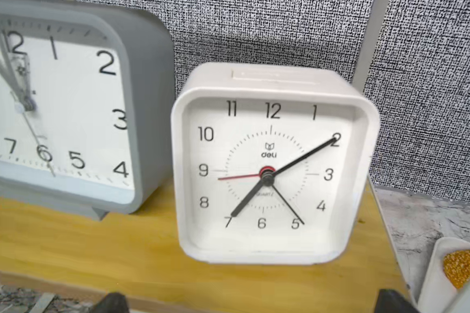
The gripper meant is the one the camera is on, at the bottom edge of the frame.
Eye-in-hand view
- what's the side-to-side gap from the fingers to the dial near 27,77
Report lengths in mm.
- left by 117mm
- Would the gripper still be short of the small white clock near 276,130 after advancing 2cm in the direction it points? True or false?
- true
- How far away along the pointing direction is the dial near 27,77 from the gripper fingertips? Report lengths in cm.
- 7.8cm
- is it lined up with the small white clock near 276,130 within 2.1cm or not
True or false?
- false
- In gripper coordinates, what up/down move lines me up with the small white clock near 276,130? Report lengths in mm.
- up by 45mm
